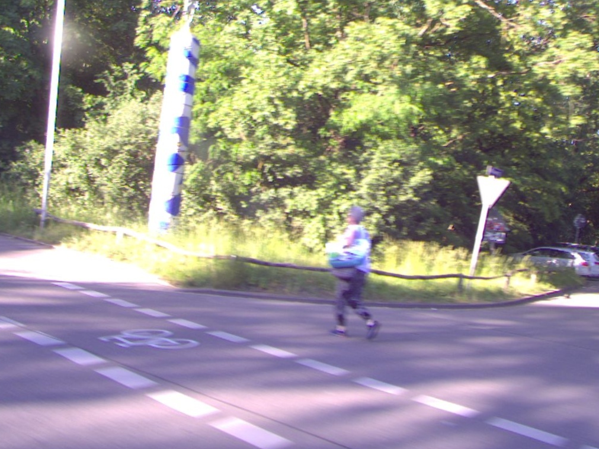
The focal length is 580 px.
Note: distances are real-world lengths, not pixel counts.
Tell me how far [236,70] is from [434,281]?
802 centimetres

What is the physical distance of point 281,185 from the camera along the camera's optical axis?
50.6ft

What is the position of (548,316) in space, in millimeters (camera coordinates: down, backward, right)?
(1937, -12561, 5436)

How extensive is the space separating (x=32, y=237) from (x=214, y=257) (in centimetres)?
446

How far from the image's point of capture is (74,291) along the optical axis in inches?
334

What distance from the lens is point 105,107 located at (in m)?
18.3

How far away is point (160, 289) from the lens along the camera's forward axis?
31.8 ft

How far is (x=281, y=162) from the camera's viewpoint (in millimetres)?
14709

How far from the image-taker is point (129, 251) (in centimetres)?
1141

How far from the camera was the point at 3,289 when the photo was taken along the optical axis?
26.4ft

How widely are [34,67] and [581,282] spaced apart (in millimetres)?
21288

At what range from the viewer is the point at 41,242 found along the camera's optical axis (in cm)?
1228

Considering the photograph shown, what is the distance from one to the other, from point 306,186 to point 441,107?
4.09 m

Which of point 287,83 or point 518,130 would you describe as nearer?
point 287,83

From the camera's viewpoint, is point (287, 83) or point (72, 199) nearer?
point (287, 83)

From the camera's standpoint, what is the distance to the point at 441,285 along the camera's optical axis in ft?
43.0

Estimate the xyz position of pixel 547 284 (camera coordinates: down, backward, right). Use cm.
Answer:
(188, -1896, 820)

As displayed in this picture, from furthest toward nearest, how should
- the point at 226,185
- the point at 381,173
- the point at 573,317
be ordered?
the point at 226,185 → the point at 381,173 → the point at 573,317

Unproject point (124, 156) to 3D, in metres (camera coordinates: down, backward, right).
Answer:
(-1.80, -16.11, -4.75)

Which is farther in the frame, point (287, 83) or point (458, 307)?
point (287, 83)

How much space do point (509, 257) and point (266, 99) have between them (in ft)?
50.0

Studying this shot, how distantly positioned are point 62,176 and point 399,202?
9.57 m

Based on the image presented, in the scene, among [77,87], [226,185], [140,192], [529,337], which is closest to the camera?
[529,337]
